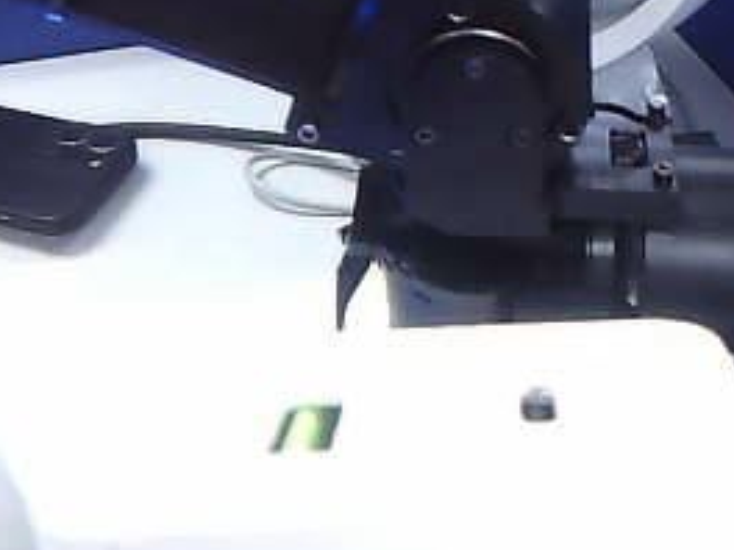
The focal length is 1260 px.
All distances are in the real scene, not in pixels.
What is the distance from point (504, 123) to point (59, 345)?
1.334 feet

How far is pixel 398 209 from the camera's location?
336 mm

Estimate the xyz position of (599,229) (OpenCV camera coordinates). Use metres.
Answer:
(0.061, -0.012, 0.332)

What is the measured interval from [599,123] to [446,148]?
2.49 inches

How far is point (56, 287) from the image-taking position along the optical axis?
67.9 cm

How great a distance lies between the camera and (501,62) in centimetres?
27.9

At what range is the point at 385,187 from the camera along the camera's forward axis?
1.111ft

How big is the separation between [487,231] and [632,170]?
0.04 meters

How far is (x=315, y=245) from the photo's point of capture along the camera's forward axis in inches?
27.95

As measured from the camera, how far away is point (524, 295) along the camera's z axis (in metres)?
0.34

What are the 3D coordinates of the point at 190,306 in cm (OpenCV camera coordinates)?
(-8.8, 1.6, 67.2)

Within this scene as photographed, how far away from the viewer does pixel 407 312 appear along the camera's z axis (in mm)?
356

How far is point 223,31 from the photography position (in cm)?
29.9

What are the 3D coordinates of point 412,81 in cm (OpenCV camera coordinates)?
(1.0, -4.4, 29.0)

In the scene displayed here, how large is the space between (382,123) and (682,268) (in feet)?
0.30

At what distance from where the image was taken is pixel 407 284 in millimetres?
349
